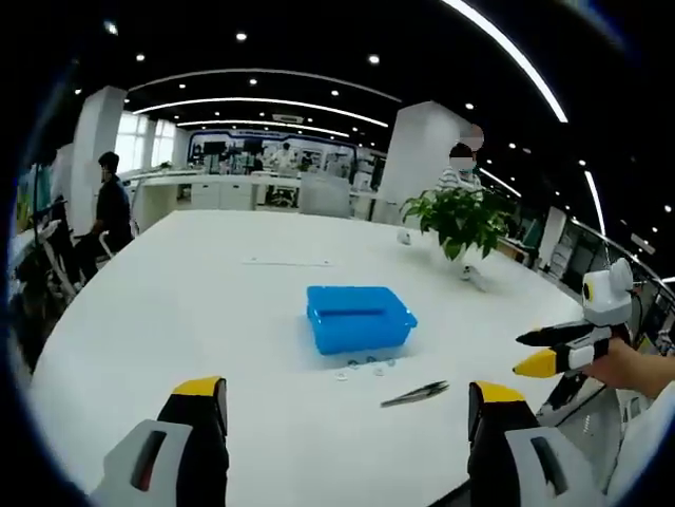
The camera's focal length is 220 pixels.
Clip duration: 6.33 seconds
What is the direct line distance between the white table at (210, 307) and the washers at (370, 359) (centimeters)? Use a full sentence. The distance from the white table at (210, 307) to the washers at (370, 359) is 29.5cm.
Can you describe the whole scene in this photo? A wide, fisheye view shows an office-like room with a dark ceiling and bright strip lights. In the foreground, black, white and yellow gripper jaws face a table with a blue box, a few small ring-like pieces, a pair of tweezers and a leafy green plant. People and more desks can be seen in the background.
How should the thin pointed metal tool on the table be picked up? Gently by its middle, avoiding the tips
Let me know the depth of the point at (294, 220). Give it in centimeters. Use a full sentence. Seen from the camera, the point at (294, 220) lies at a depth of 95.8cm.
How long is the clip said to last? 6.33 seconds
For this image, is the blue container at (359, 316) less than 90cm away from the camera? Yes or no? Yes
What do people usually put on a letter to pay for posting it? A postage stamp
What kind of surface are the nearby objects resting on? They are resting on a smooth white tabletop.
